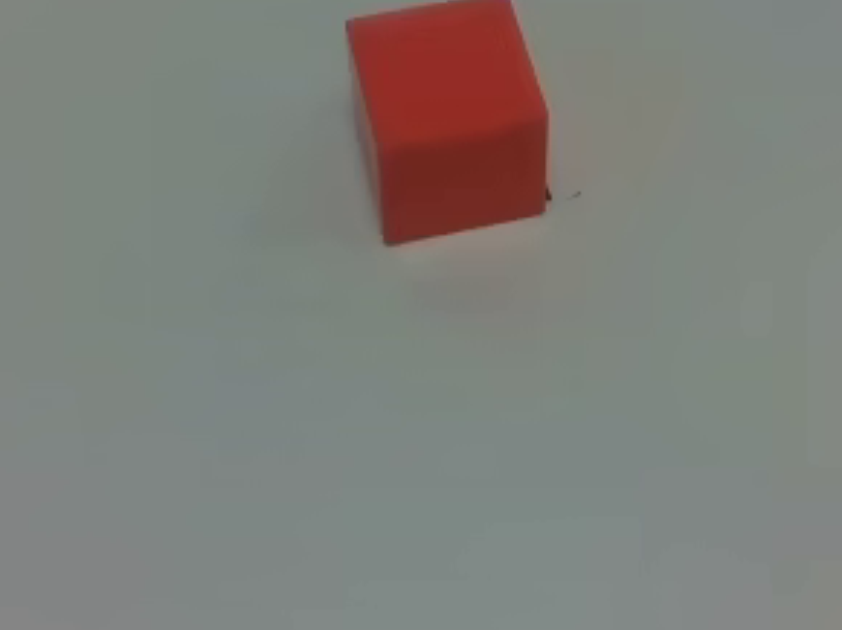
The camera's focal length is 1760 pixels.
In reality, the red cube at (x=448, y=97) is 4 centimetres wide.
